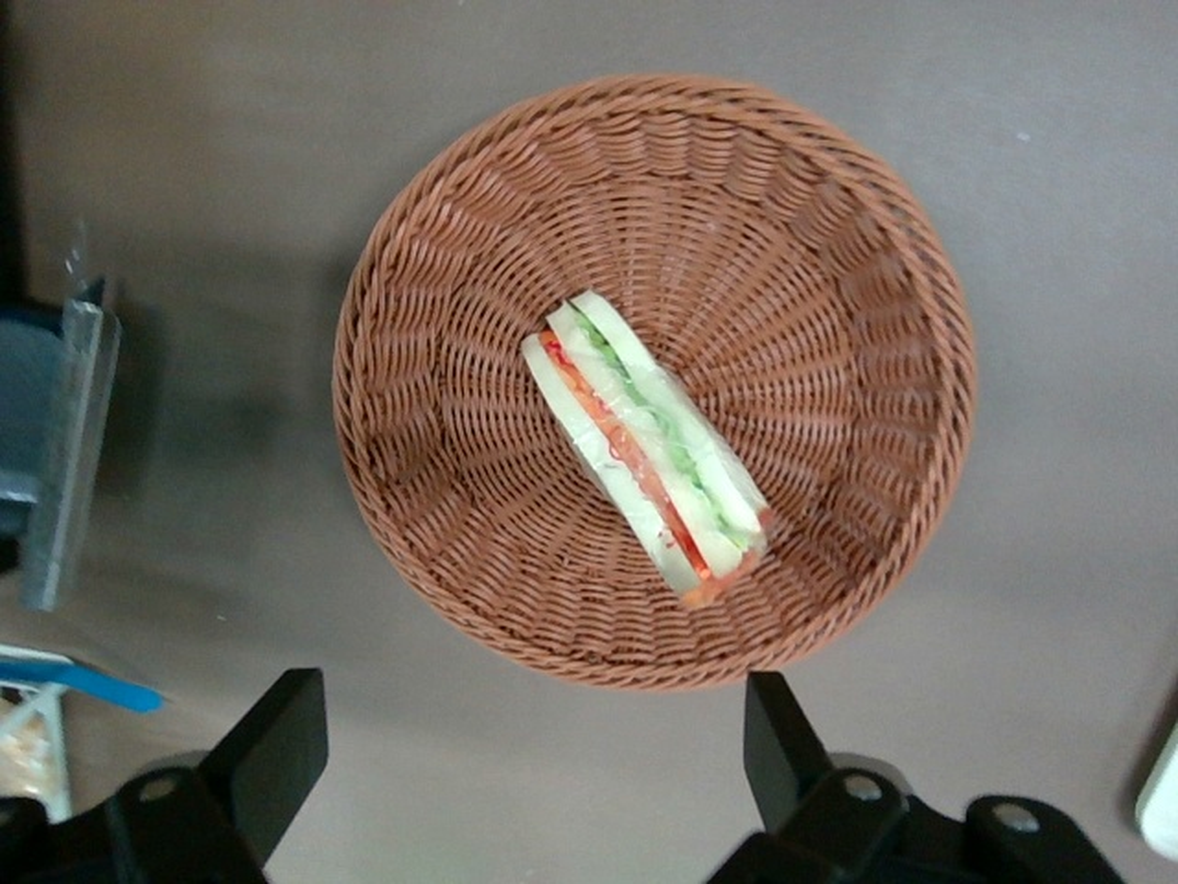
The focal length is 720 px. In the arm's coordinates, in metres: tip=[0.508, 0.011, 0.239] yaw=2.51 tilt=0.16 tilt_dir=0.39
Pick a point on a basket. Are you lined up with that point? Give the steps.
Basket: pixel (461, 555)
Where the gripper would land: (590, 475)
Gap right in the image ≈ -0.076 m
Gap up in the image ≈ -0.067 m
Image right, in the arm's axes = (cos(yaw), sin(yaw)) = (cos(2.51), sin(2.51)) = (-0.807, 0.590)
Image up, in the arm's axes = (-sin(yaw), cos(yaw)) = (-0.590, -0.807)
Move = gap right · image right + gap up · image up = -0.076 · (-0.807, 0.590) + (-0.067) · (-0.590, -0.807) = (0.101, 0.009) m
New position = tip + move = (0.508, 0.011) + (0.101, 0.009) = (0.609, 0.020) m
Length of the move = √(0.101² + 0.009²) = 0.101 m
Lined up (within 0.02 m)? 0.101 ≥ 0.02, so no
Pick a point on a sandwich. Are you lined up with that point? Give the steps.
Sandwich: pixel (645, 442)
Where the gripper would land: (590, 475)
Gap right in the image ≈ 0.022 m
Gap up in the image ≈ 0.015 m
Image right, in the arm's axes = (cos(yaw), sin(yaw)) = (cos(2.51), sin(2.51)) = (-0.807, 0.590)
Image up, in the arm's axes = (-sin(yaw), cos(yaw)) = (-0.590, -0.807)
Move = gap right · image right + gap up · image up = 0.022 · (-0.807, 0.590) + 0.015 · (-0.590, -0.807) = (-0.027, 0.001) m
New position = tip + move = (0.508, 0.011) + (-0.027, 0.001) = (0.481, 0.012) m
Length of the move = √((-0.027)² + 0.001²) = 0.027 m
Lined up (within 0.02 m)? 0.027 ≥ 0.02, so no
